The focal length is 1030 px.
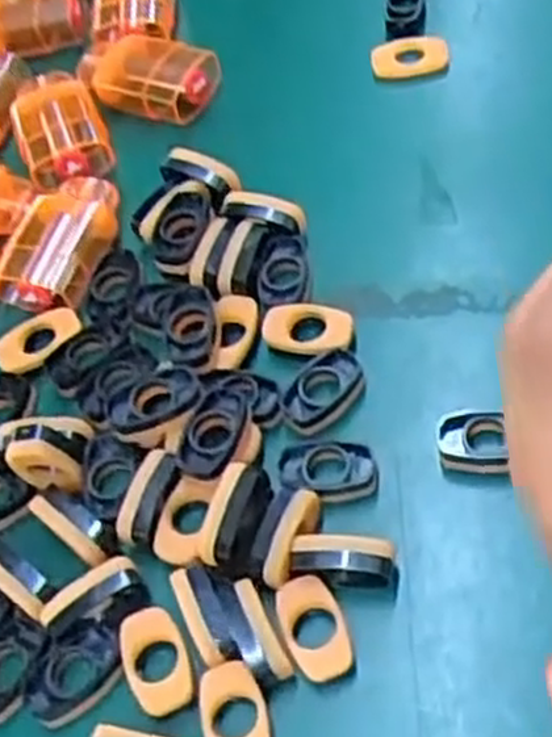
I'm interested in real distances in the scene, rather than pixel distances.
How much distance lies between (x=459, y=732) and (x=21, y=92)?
0.326 meters

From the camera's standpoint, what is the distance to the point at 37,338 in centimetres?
39.6

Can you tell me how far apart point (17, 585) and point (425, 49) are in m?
0.278

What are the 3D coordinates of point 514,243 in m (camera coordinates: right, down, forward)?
(0.093, -0.049, 0.393)

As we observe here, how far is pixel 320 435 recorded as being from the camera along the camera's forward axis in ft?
1.154

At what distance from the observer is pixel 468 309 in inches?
14.74

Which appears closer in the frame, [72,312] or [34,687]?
[34,687]

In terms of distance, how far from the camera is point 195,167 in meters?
0.415

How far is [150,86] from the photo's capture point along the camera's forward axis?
450 millimetres

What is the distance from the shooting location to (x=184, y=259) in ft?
1.282

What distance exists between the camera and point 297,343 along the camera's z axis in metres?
0.370

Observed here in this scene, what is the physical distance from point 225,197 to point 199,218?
0.60 inches

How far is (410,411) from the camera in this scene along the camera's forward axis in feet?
1.173

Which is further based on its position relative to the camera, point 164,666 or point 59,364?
point 59,364

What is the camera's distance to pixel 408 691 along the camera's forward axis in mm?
308

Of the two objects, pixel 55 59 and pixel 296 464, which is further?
pixel 55 59

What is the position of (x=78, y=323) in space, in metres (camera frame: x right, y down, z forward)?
(-0.074, -0.017, 0.397)

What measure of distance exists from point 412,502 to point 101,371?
0.124 m

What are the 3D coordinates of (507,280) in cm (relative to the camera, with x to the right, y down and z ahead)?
(8.7, -3.3, 38.0)

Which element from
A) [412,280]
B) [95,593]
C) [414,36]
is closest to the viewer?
[95,593]

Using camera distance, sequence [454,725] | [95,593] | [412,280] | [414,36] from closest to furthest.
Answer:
1. [454,725]
2. [95,593]
3. [412,280]
4. [414,36]

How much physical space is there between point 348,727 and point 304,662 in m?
0.024

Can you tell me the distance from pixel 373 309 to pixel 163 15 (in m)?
0.186
